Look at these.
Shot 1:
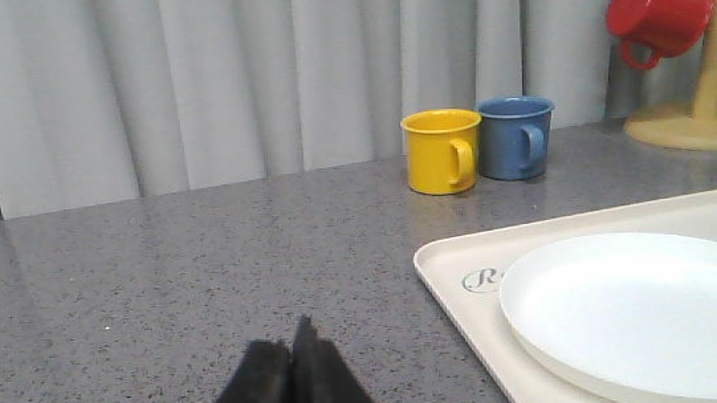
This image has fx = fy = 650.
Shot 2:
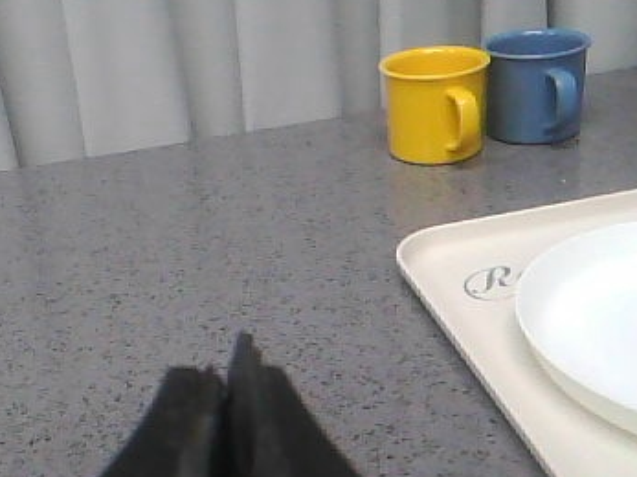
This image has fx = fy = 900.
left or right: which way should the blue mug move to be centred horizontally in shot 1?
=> left
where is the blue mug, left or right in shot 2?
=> right
